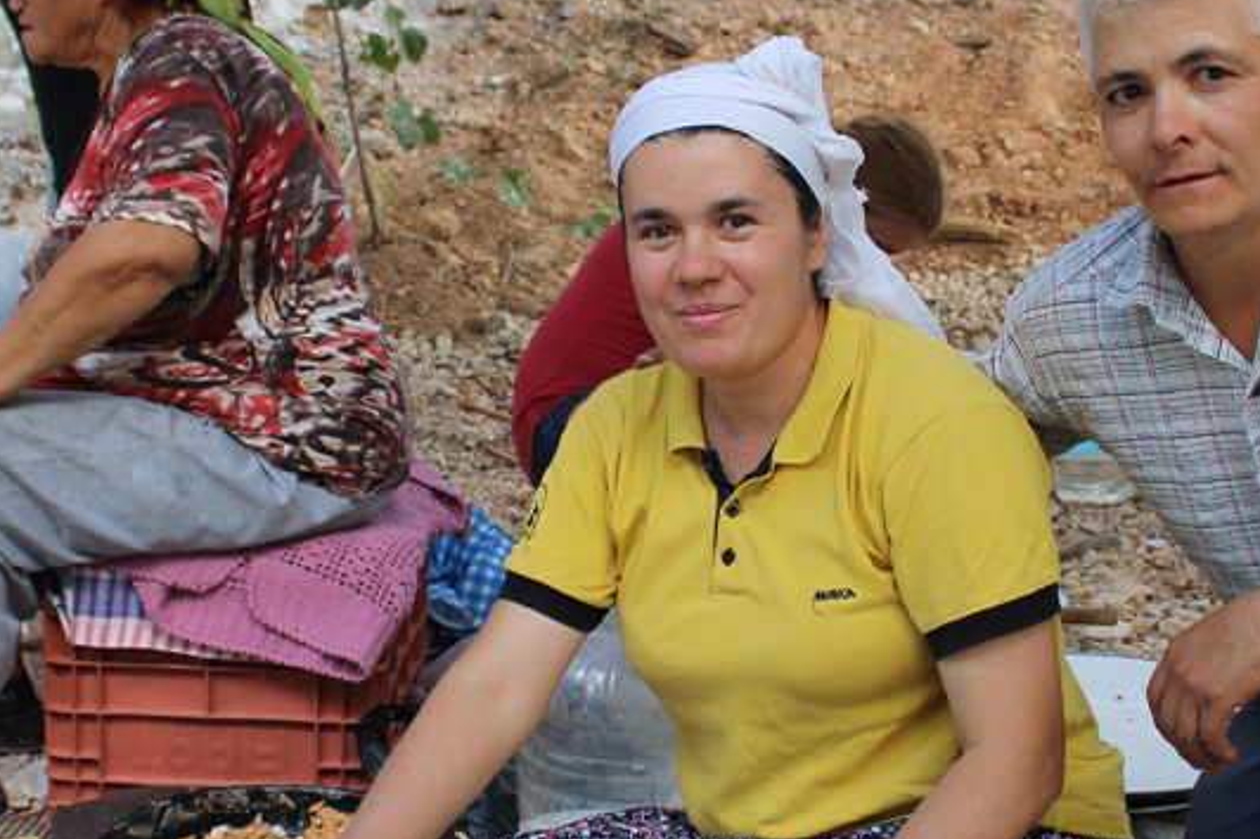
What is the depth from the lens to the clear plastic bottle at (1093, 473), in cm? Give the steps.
Opposite edges: (1052, 484), (1133, 484)
True size parallel to the image plane ≈ 23.8 cm
Size in the image = 1133 − 1052 = 81 px
Focal length ≈ 1660 px
Distance = focal length × true size / size in the image = 1660 × 23.8 / 81 = 487.8 cm
